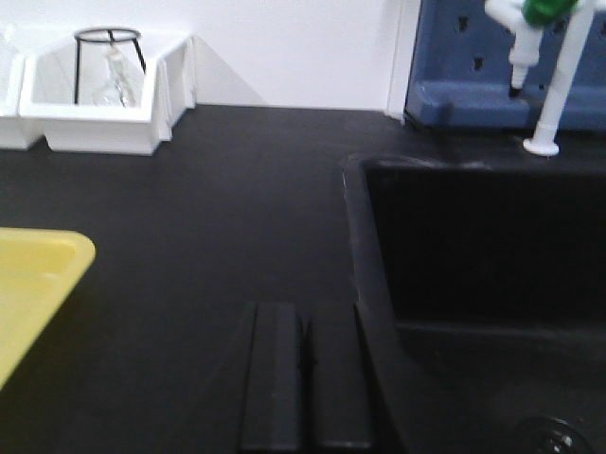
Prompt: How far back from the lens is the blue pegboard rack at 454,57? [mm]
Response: Roughly 702 millimeters.

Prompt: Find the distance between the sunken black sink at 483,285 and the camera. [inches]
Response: Looks like 26.7 inches.

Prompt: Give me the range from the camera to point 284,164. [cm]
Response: Around 59.1 centimeters.

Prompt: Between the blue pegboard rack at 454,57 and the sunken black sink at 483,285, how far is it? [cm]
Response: They're about 33.9 centimeters apart.

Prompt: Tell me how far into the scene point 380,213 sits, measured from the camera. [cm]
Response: 61.4 centimeters, roughly.

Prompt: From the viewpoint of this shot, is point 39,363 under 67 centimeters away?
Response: yes

